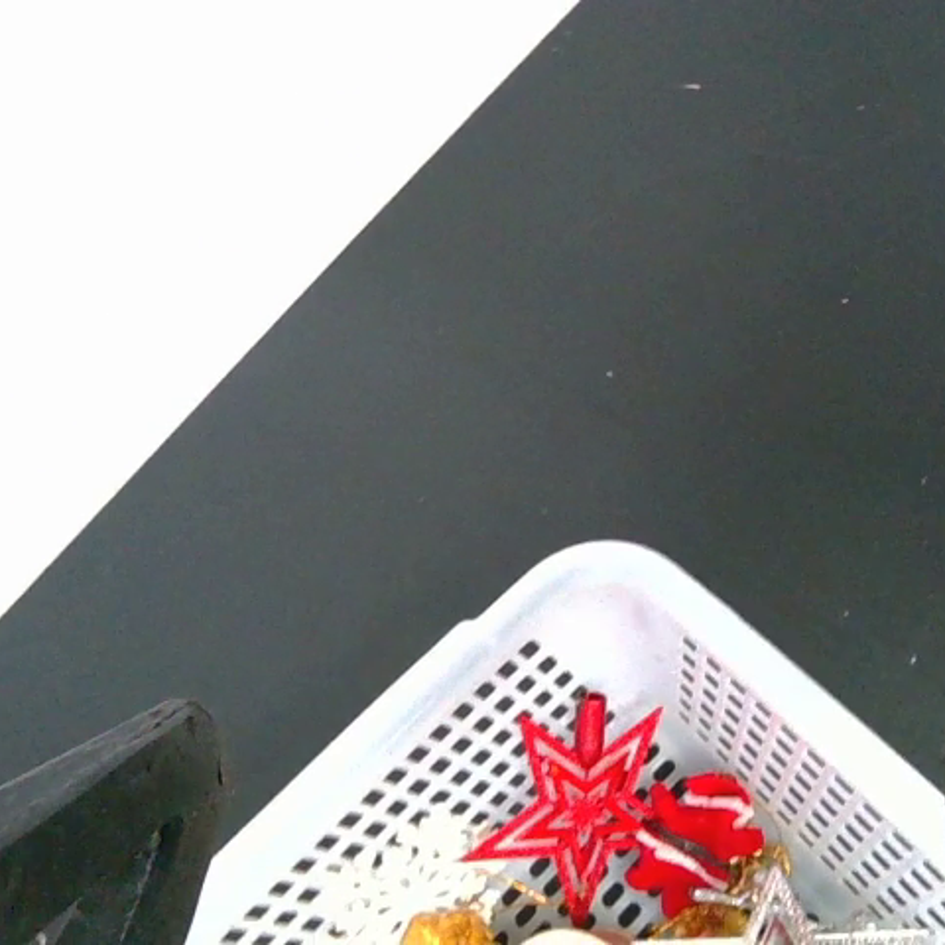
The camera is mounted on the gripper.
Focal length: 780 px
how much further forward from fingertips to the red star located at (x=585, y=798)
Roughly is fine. 14 cm.
